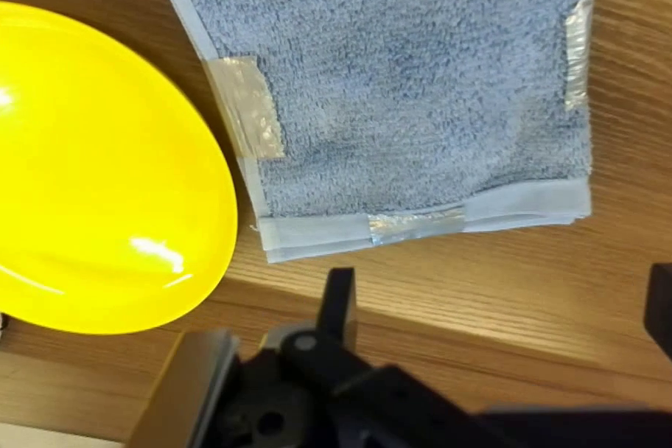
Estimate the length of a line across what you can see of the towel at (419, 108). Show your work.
Actual size ≈ 17.3 cm
Endpoints: (221, 108), (588, 108)
Apparent size = 588 − 221 = 367 px
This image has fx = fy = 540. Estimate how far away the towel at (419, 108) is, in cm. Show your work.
Distance = focal length × actual size / apparent size = 540 × 17.3 / 367 = 25.5 cm
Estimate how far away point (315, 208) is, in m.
0.283
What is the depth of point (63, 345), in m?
0.348
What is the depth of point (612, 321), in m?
0.330
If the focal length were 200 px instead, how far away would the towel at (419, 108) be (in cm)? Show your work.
Distance = focal length × actual size / apparent size = 200 × 17.3 / 367 = 9.4 cm
